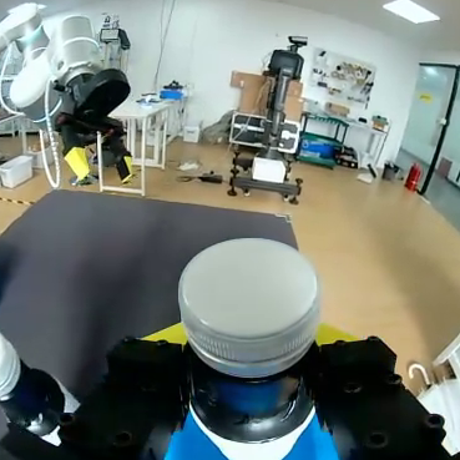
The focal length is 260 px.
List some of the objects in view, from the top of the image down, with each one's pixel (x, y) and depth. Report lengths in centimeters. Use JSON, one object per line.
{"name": "cardboard box", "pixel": [256, 89], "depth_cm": 345.5}
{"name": "cardboard box", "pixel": [333, 109], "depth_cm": 391.0}
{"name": "white table", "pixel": [160, 122], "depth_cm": 254.9}
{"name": "white plastic bin", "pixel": [191, 134], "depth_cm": 370.0}
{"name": "white table", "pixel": [372, 152], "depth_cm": 423.9}
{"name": "red fire extinguisher", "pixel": [412, 182], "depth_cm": 369.0}

